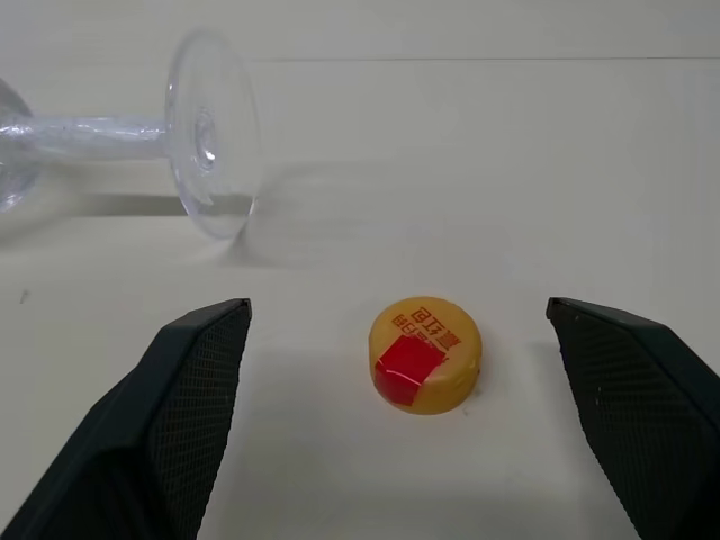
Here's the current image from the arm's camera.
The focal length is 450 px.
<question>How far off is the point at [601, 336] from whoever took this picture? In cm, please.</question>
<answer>8.1 centimetres</answer>
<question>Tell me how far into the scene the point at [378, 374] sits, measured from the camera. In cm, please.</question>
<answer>10.8 centimetres</answer>
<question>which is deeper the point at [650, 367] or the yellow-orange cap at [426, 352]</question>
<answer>the yellow-orange cap at [426, 352]</answer>
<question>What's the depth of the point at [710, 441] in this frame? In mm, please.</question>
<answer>59 millimetres</answer>
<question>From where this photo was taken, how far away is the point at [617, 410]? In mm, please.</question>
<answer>81 millimetres</answer>
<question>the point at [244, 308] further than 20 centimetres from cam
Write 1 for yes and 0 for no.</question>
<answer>0</answer>
